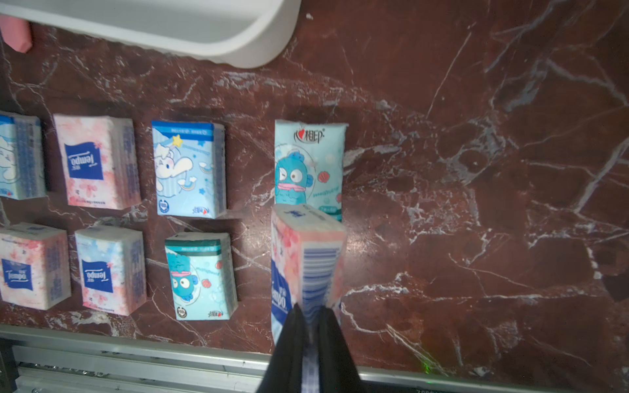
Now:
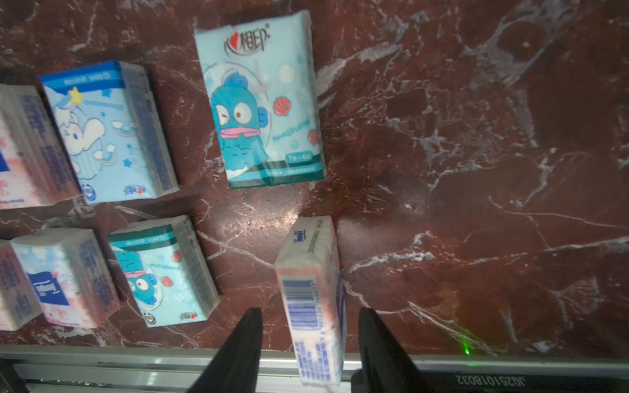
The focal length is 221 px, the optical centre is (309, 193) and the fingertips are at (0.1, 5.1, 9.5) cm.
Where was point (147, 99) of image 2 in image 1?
[222, 147]
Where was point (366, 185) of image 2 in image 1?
[367, 233]
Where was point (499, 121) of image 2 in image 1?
[458, 205]
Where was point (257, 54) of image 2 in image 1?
[313, 144]
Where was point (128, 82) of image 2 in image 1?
[215, 137]
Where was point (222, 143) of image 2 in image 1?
[277, 191]
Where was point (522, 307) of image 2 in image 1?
[467, 338]
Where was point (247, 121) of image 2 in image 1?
[298, 181]
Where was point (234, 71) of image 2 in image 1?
[297, 150]
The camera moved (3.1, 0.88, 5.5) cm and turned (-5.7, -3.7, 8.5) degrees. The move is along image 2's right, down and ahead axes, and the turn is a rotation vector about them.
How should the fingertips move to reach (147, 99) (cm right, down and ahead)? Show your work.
Same point in image 1: (222, 147)
Lens distortion: small
Without the rotation = (222, 147) rotated by (5.7, 3.7, -8.5) degrees = (229, 137)
Disparity in x = 229 - 147 = 82 px
Pixels from centre = 229 - 309 = -80 px
Depth = (focal length * move right - pixels from centre * move ahead) / disparity = (221 * 3.1 - (-80) * 5.5) / 82 = (685.1 - (-440)) / 82 = 1125.1 / 82 = 13.7 cm
Right of the camera: about -10.0 cm
Down from the camera: about -5.5 cm
Offset = (right, down, depth) - fingertips = (-10.0, -5.5, 13.7) - (0.1, 5.1, 9.5) = (-10.1, -10.6, 4.2) cm
Between the fingers? no
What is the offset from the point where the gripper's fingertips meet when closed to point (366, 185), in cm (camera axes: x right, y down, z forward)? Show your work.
Same point in image 1: (367, 233)
Lens distortion: small
Without the rotation = (367, 233) rotated by (5.7, 3.7, -8.5) degrees = (385, 201)
Disparity in x = 385 - 366 = 19 px
Pixels from centre = 385 - 309 = 76 px
Depth = (focal length * move right - pixels from centre * move ahead) / disparity = (221 * 3.1 - 76 * 5.5) / 19 = (685.1 - 418) / 19 = 267.1 / 19 = 14.1 cm
Right of the camera = (x - centre x) * depth / focal length = (366 - 309) * 14.1 / 221 = 3.6 cm
Down from the camera = (y - centre y) * depth / focal length = (185 - 193) * 14.1 / 221 = -0.5 cm
Offset = (right, down, depth) - fingertips = (3.6, -0.5, 14.1) - (0.1, 5.1, 9.5) = (3.5, -5.6, 4.6) cm
Between the fingers? no
